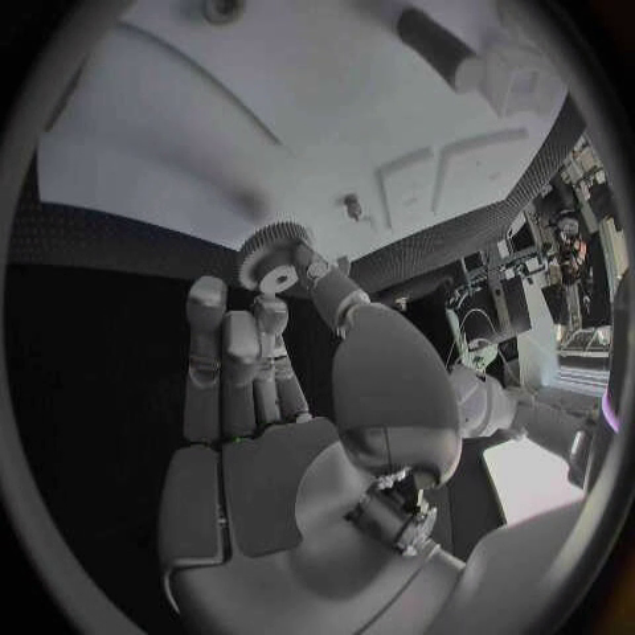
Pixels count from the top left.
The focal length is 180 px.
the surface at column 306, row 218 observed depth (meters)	0.171
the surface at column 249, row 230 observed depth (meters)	0.163
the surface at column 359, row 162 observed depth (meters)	0.115
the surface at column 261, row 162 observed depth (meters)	0.098
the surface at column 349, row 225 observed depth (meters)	0.201
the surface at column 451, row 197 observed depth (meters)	0.166
